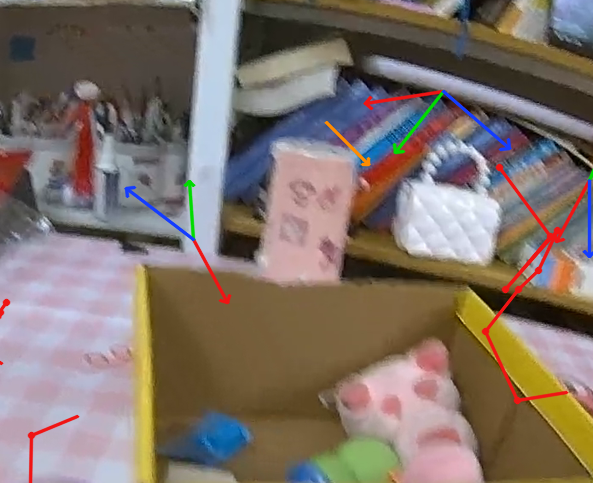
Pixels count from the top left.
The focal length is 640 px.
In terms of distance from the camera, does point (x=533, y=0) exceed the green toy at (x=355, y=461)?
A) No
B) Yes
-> B) Yes
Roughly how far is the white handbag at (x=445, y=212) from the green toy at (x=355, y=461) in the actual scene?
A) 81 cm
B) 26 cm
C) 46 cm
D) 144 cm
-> C) 46 cm
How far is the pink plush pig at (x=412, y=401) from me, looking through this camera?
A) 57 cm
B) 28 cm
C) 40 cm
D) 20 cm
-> C) 40 cm
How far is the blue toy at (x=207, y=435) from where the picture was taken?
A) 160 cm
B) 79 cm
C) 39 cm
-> C) 39 cm
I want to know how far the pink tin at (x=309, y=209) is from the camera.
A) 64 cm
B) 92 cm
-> A) 64 cm
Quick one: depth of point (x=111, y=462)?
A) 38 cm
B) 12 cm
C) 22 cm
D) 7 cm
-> A) 38 cm
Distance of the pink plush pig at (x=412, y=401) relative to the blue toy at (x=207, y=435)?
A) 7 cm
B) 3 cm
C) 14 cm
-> C) 14 cm
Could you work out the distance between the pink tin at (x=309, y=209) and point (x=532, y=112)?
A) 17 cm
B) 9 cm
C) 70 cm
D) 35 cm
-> D) 35 cm
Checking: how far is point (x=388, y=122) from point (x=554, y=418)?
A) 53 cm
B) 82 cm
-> A) 53 cm
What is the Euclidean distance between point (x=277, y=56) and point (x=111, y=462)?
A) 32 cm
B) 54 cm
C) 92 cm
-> B) 54 cm
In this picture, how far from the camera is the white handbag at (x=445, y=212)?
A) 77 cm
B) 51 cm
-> A) 77 cm
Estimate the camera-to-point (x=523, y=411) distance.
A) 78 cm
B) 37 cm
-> B) 37 cm
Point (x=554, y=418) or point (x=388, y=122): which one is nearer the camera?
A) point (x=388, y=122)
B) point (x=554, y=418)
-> B) point (x=554, y=418)
